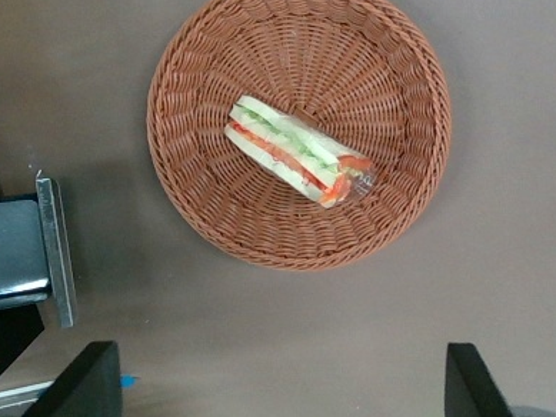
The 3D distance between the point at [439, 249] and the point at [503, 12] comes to 26.5cm.
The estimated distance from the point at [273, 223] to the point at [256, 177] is 5.3cm.
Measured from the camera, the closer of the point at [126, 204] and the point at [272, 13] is the point at [272, 13].
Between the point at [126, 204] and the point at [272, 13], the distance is 26.5cm.
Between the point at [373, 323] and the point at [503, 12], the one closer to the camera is the point at [503, 12].
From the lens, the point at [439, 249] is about 62.2cm away.
